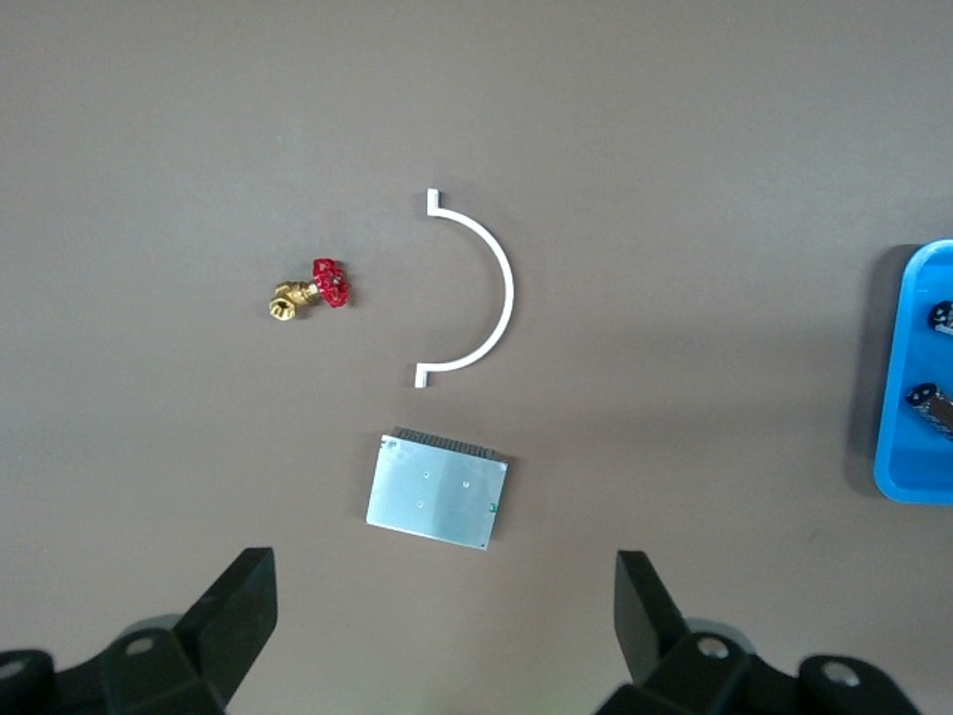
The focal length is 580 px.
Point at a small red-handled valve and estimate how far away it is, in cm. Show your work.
Position in the image: (329, 286)
Opposite edges: (274, 296), (346, 278)
Size in the image = sqrt((346 - 274)^2 + (296 - 278)^2) = 74 px
Real size ≈ 7.4 cm
Depth = focal length * real size / size in the image = 580 * 7.4 / 74 = 58.0 cm
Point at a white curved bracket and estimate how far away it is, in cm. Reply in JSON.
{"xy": [425, 368], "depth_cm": 58.7}
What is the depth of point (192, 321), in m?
0.61
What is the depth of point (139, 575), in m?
0.66
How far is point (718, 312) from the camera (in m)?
0.59
